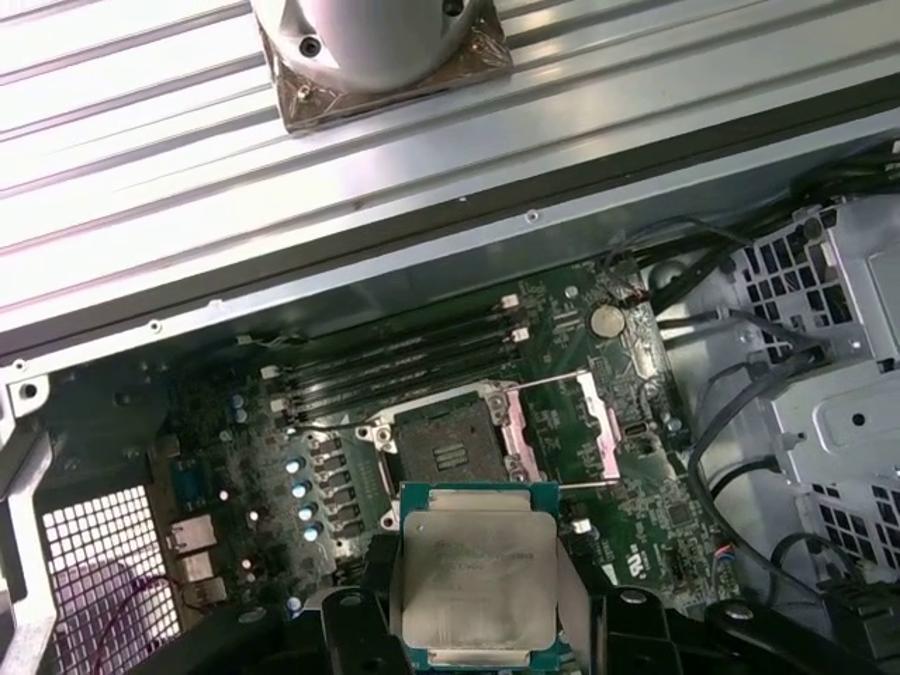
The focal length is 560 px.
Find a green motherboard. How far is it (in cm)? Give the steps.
Location: (301, 435)
Edges: (216, 529), (687, 426)
Span in pixels = sqrt((687 - 216)^2 + (529 - 426)^2) = 482 px
Actual span: about 28.3 cm
Depth = focal length * actual span / span in pixels = 560 * 28.3 / 482 = 32.9 cm
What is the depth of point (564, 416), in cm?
33.7
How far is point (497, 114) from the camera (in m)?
0.373
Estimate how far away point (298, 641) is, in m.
0.105
